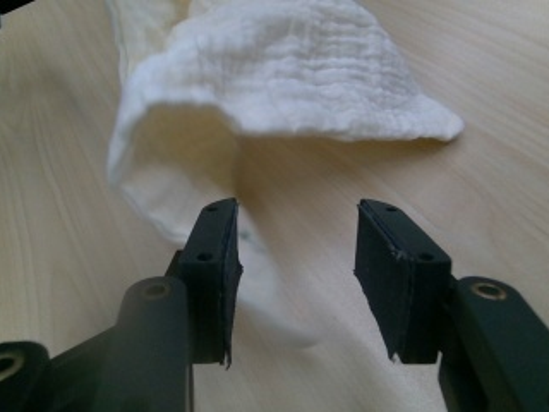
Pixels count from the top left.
Input: Is the surface at (x=505, y=203) more distant from the camera than 7 cm? Reply YES or NO.
Output: YES
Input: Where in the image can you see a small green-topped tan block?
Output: I don't see a small green-topped tan block.
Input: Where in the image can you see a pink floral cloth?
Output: There isn't a pink floral cloth in this view.
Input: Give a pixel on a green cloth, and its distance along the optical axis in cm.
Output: This image doesn't seem to have a green cloth in it.
Input: Camera-to-surface at (x=326, y=277) range in cm? No need to be exact. Use a full sentence.
Output: The surface at (x=326, y=277) has a depth from the camera of 16 cm.
